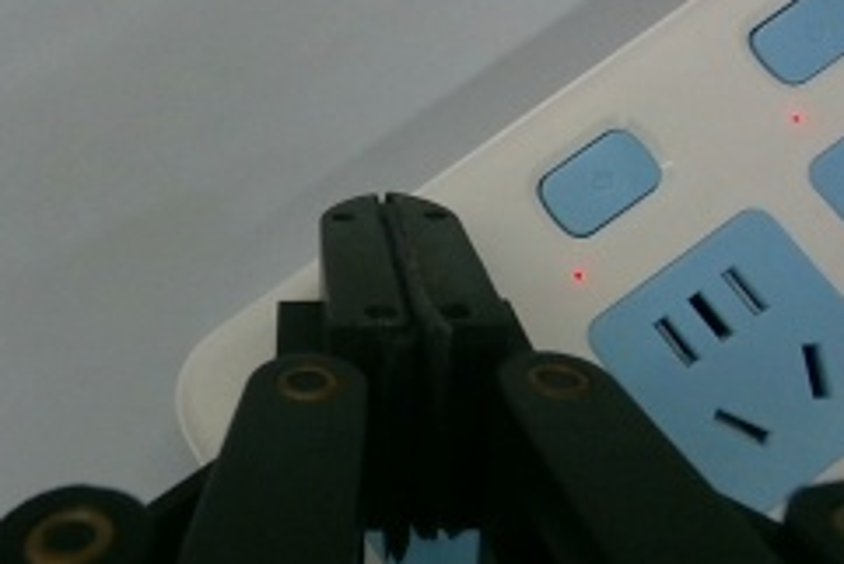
**Question:** will need to grip the switch, how wide is it
Answer in inches.
**Answer:** approximately 0.4 inches

**Question:** How much distance separates the camera from the switch? Answer in inches.
**Answer:** approximately 4.6 inches

**Question:** what length is the switch
Answer in inches.
**Answer:** approximately 0.7 inches

